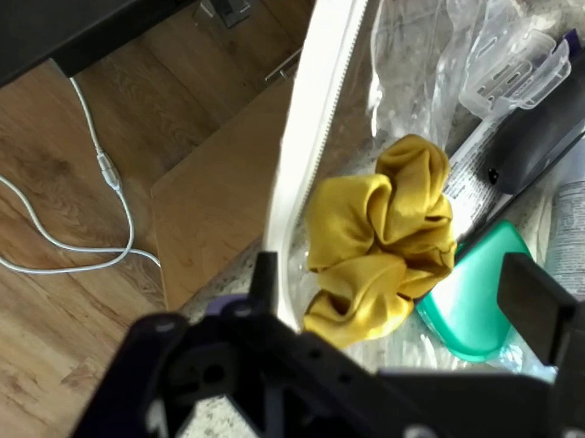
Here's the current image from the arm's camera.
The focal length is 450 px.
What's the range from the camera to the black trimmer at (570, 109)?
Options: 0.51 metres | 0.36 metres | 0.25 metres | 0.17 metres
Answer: 0.25 metres
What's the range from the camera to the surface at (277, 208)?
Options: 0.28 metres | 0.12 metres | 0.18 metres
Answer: 0.18 metres
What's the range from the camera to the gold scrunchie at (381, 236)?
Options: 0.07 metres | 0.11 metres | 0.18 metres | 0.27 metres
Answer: 0.18 metres
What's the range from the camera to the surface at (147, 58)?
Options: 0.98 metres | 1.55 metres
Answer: 0.98 metres
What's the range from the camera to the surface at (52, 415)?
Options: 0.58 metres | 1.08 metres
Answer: 1.08 metres
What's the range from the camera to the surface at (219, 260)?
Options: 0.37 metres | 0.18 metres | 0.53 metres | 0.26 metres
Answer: 0.37 metres
